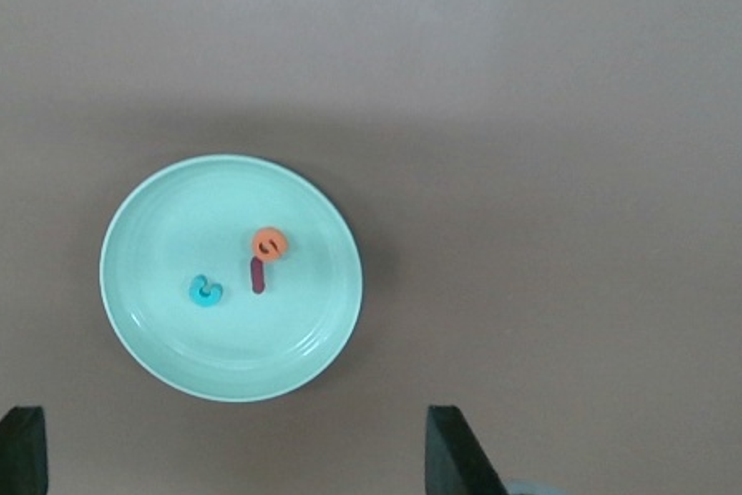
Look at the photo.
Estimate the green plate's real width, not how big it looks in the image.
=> 7.8in
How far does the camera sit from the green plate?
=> 20.2in
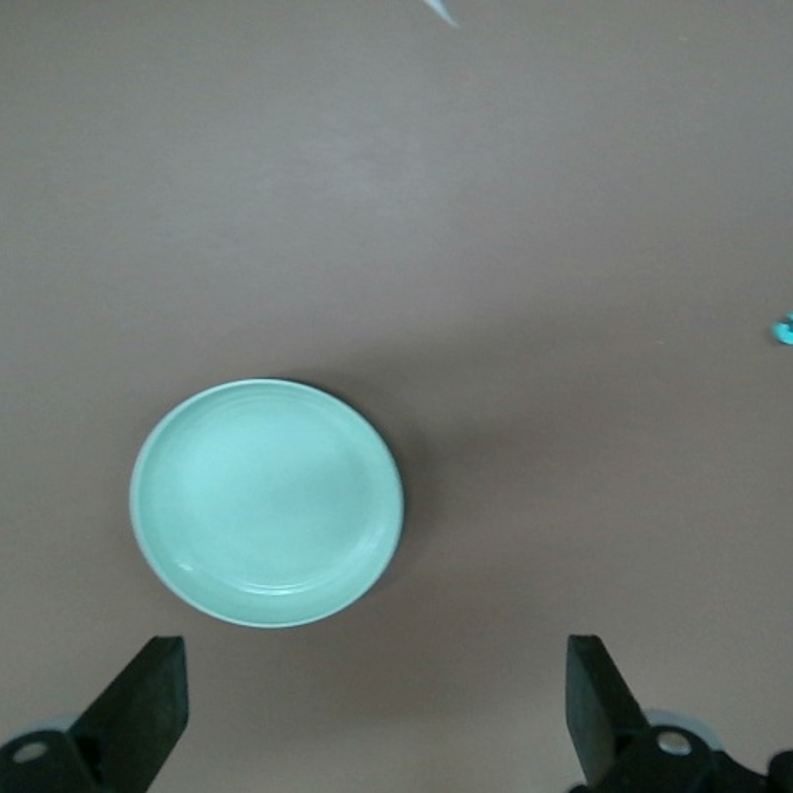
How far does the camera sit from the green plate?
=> 19.5in
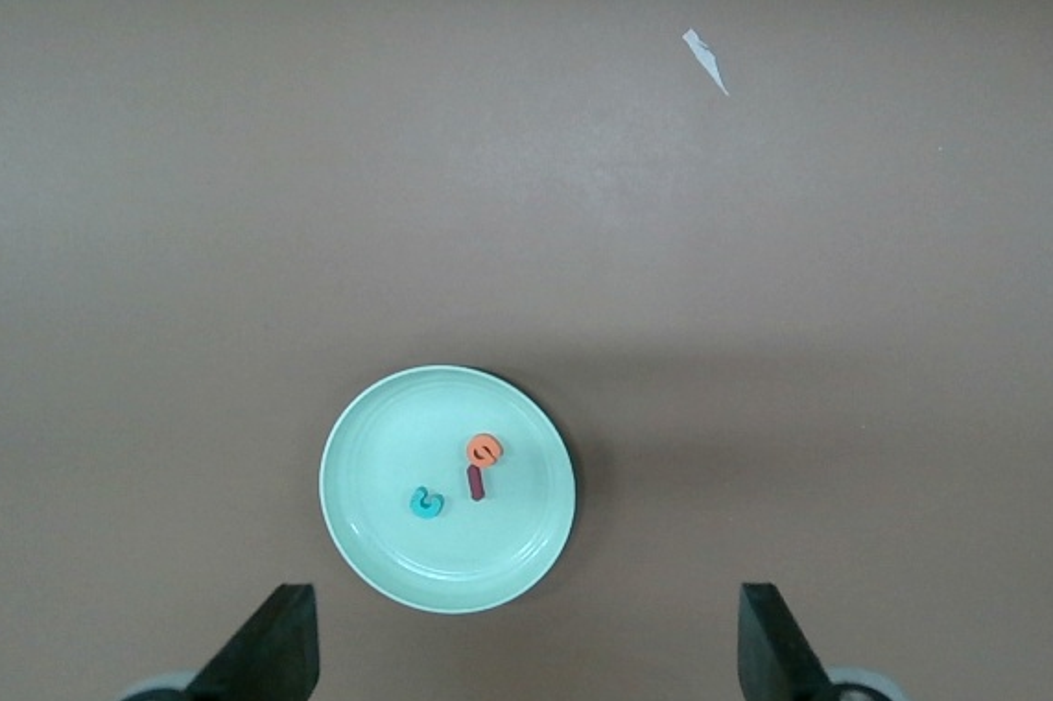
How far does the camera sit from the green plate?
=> 22.1in
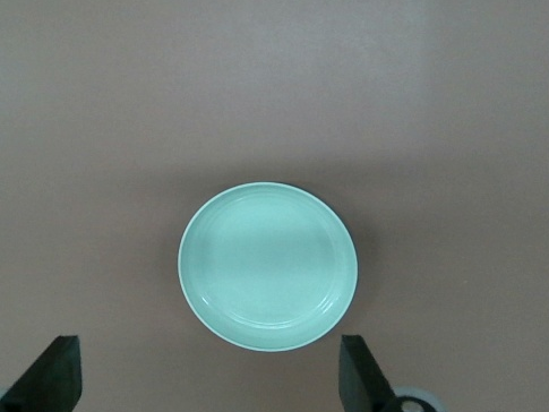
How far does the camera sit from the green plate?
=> 19.7in
